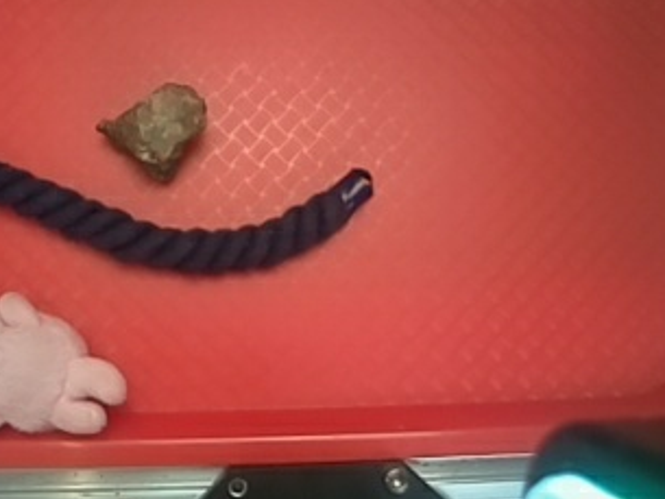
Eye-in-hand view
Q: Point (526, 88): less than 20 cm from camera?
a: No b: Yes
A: a: No
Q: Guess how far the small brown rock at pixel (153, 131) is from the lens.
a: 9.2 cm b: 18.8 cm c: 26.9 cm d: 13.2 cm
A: c: 26.9 cm
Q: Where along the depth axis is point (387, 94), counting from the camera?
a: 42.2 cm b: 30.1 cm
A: b: 30.1 cm
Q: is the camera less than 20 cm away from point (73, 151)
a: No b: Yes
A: a: No
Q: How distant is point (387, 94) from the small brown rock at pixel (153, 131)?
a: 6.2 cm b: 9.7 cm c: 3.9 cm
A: b: 9.7 cm
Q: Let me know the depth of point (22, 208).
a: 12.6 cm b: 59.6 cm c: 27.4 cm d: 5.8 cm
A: c: 27.4 cm
